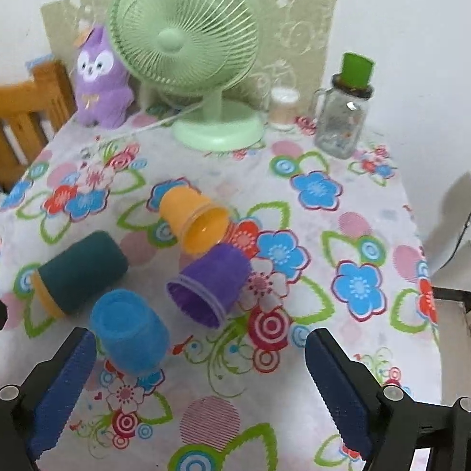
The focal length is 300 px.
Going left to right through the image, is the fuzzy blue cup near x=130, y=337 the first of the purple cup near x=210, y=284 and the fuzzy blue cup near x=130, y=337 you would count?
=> yes
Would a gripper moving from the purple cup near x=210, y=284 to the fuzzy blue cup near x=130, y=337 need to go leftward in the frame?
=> yes
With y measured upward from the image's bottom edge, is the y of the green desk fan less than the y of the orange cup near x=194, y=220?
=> no
